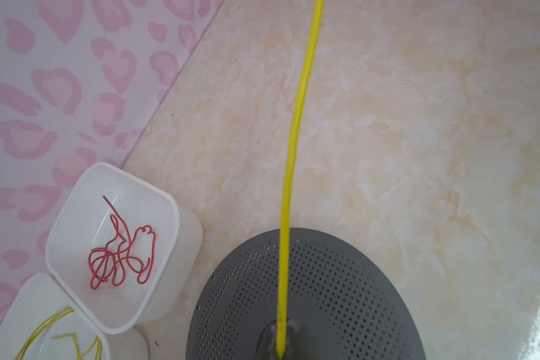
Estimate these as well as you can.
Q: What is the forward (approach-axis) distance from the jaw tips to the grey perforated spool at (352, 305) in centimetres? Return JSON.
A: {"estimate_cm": 7.0}
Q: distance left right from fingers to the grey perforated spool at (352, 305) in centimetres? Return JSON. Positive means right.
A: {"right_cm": 5.9}
